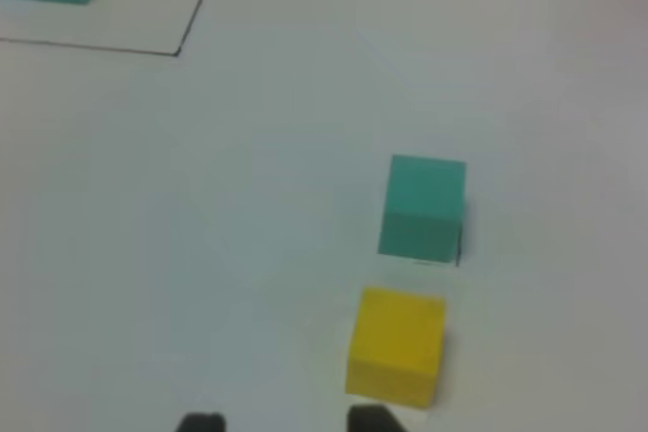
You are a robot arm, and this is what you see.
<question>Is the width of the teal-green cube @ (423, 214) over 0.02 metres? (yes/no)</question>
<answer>yes</answer>
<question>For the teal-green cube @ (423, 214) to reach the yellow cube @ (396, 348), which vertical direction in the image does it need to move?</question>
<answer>down</answer>
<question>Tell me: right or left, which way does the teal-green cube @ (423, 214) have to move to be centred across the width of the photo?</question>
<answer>left</answer>
